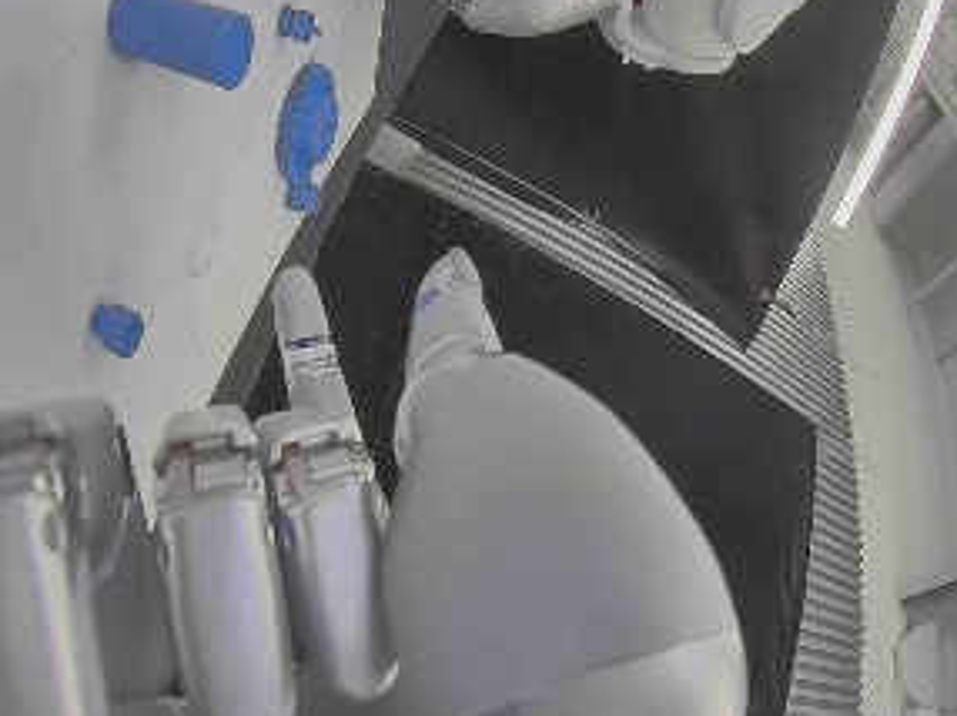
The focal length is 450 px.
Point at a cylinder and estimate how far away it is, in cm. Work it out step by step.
Pixel: (209, 41)
Opposite edges: (169, 67), (191, 0)
Size in pixels = √((191 − 169)² + (67 − 0)²) = 71 px
True size ≈ 1.6 cm
Distance from the camera = focal length × true size ÷ size in pixels = 450 × 1.6 ÷ 71 = 10.1 cm
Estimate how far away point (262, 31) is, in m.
0.187
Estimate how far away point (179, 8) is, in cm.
9.4
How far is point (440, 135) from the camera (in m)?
1.131
